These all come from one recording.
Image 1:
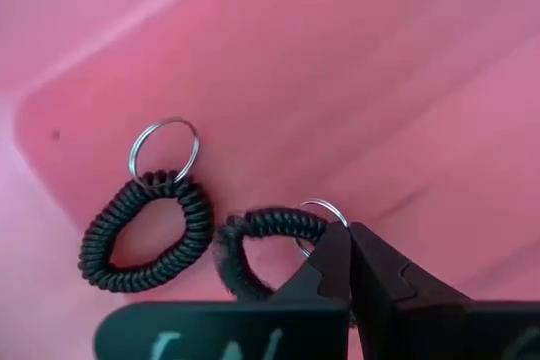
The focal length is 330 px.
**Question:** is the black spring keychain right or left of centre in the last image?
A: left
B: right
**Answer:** A

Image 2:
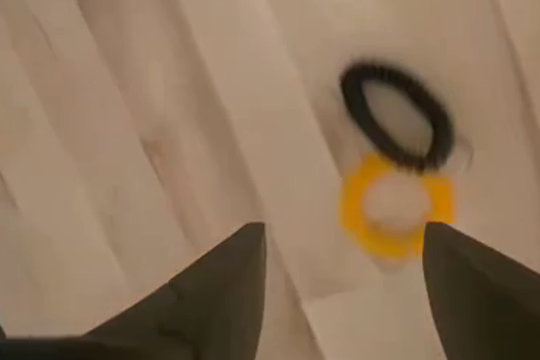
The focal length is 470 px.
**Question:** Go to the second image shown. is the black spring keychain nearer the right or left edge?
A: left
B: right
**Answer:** B

